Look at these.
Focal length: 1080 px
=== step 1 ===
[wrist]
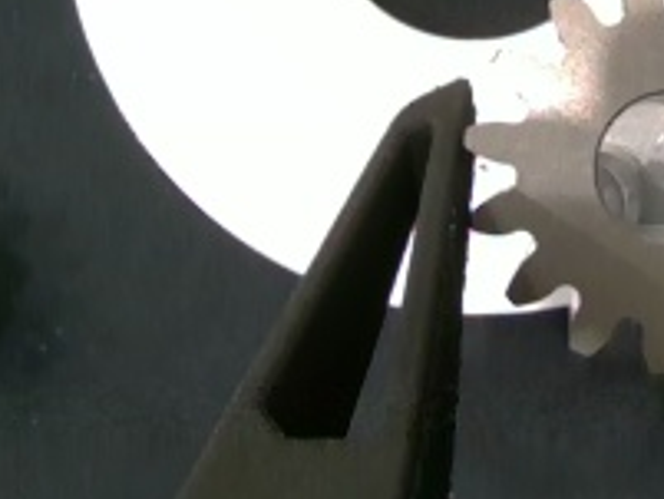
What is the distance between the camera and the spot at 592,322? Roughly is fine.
103 millimeters
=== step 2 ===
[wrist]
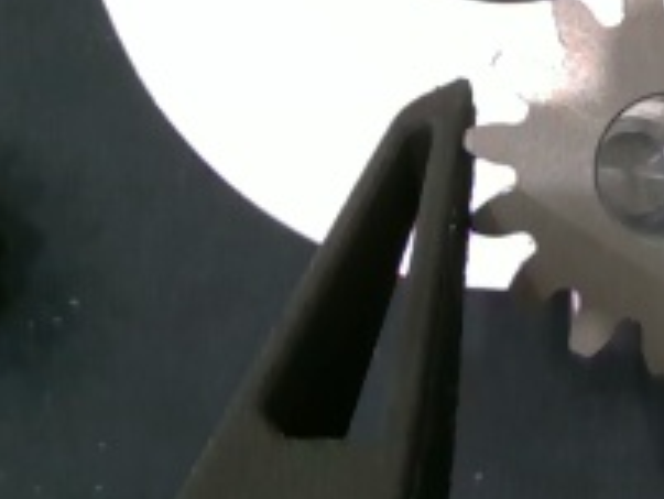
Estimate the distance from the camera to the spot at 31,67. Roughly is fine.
188 millimeters
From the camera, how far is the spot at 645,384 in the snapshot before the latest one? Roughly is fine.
170 millimeters
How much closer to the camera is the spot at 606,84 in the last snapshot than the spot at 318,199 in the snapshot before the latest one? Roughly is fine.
77 millimeters
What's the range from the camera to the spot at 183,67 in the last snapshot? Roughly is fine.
175 millimeters
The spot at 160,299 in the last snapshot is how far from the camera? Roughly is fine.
185 millimeters
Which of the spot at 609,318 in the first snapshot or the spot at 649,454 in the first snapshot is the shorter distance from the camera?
The spot at 609,318 in the first snapshot
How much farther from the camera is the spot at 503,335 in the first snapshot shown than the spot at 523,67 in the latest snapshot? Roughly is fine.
74 millimeters
